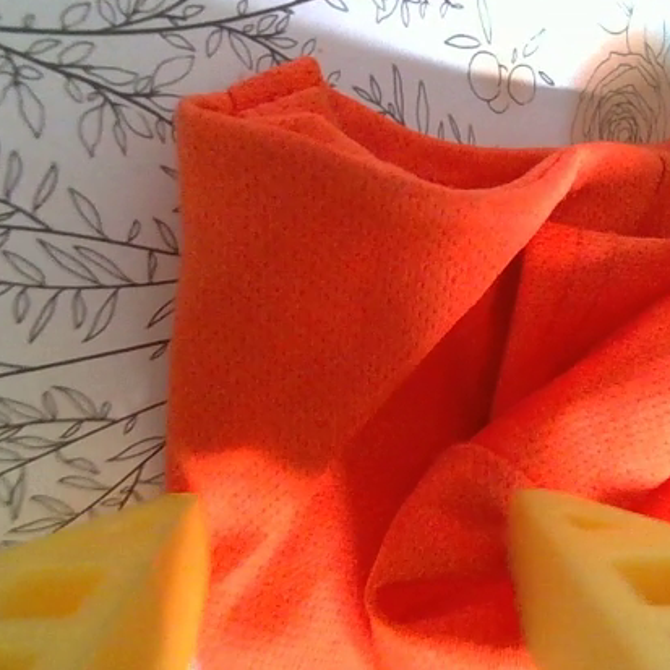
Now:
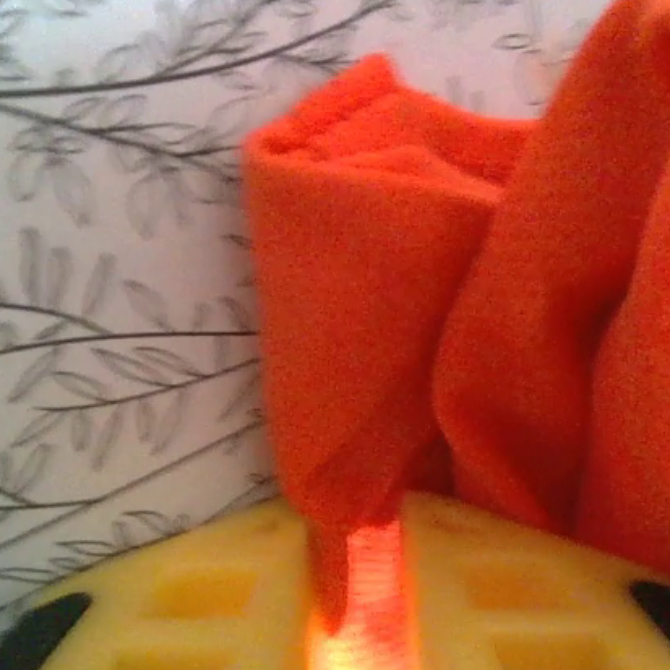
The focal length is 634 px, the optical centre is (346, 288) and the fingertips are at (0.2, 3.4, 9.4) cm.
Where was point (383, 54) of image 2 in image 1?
[312, 54]
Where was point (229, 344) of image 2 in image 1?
[158, 261]
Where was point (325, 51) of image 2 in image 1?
[263, 28]
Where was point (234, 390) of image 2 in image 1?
[160, 302]
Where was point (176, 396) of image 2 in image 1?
[108, 295]
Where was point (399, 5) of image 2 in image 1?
out of view
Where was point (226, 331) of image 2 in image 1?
[155, 248]
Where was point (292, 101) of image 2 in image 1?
[227, 72]
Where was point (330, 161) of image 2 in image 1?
[249, 118]
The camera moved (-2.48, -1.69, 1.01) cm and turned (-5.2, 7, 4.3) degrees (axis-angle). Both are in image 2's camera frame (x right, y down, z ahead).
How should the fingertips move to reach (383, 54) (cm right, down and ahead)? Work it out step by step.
Match in image 1: (312, 54)
Lens distortion: small
Corrected for the turn = (312, 54) rotated by (5.2, -7, -4.3) degrees = (210, -12)
Shift in x = 210 - 383 = -173 px
Pixels from centre = 210 - 346 = -136 px
Depth = (focal length * move right - pixels from centre * move ahead) / shift = (634 * (-2.48) - (-136) * 1.01) / (-173) = (-1572.32 - (-137.36)) / (-173) = -1434.96 / (-173) = 8.3 cm
Right of the camera = (x - centre x) * depth / focal length = (383 - 346) * 8.3 / 634 = 0.5 cm
Down from the camera = (y - centre y) * depth / focal length = (54 - 288) * 8.3 / 634 = -3.1 cm
Offset = (right, down, depth) - fingertips = (0.5, -3.1, 8.3) - (0.2, 3.4, 9.4) = (0.3, -6.5, -1.1) cm
Between the fingers? no
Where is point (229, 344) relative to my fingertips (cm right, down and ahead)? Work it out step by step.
Match in image 1: (158, 261)
Lens distortion: small
Corrected for the turn = (158, 261) rotated by (5.2, -7, -4.3) degrees = (65, 218)
Shift in x = 65 - 229 = -164 px
Pixels from centre = 65 - 346 = -281 px
Depth = (focal length * move right - pixels from centre * move ahead) / shift = (634 * (-2.48) - (-281) * 1.01) / (-164) = (-1572.32 - (-283.81)) / (-164) = -1288.51 / (-164) = 7.9 cm
Right of the camera = (x - centre x) * depth / focal length = (229 - 346) * 7.9 / 634 = -1.5 cm
Down from the camera = (y - centre y) * depth / focal length = (344 - 288) * 7.9 / 634 = 0.7 cm
Offset = (right, down, depth) - fingertips = (-1.5, 0.7, 7.9) - (0.2, 3.4, 9.4) = (-1.7, -2.7, -1.5) cm
Between the fingers? no
